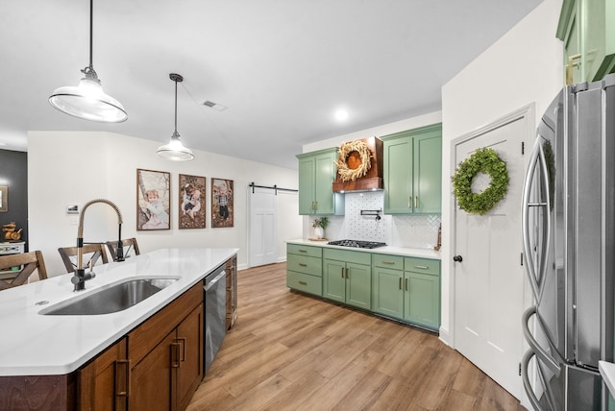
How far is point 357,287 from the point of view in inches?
131

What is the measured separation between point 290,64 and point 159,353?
232 centimetres

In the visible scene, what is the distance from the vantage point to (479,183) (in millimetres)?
2107

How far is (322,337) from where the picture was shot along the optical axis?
8.75 ft

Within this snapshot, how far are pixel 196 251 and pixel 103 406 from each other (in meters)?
2.08

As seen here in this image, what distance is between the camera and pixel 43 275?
1740 millimetres

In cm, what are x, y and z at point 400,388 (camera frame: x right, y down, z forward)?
(72, 142, 189)

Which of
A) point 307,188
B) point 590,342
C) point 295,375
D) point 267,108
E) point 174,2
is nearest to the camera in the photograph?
point 590,342

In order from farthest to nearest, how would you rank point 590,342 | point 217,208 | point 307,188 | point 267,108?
point 217,208
point 307,188
point 267,108
point 590,342

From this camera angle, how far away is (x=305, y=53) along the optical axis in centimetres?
204

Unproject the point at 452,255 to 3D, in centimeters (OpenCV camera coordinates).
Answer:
(143, 50, 242)

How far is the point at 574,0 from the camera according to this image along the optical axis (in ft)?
3.91

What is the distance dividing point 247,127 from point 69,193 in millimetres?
3066

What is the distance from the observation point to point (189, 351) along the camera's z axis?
165 centimetres

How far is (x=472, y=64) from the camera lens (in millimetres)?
2154

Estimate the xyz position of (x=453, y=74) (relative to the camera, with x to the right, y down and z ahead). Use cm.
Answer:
(139, -126, 234)

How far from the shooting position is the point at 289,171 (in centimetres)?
716

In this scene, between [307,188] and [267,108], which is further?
[307,188]

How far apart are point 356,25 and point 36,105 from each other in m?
3.86

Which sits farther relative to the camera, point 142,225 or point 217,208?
point 217,208

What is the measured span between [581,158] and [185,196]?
17.3 ft

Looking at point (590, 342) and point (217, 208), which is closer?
point (590, 342)

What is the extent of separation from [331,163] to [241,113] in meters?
1.56
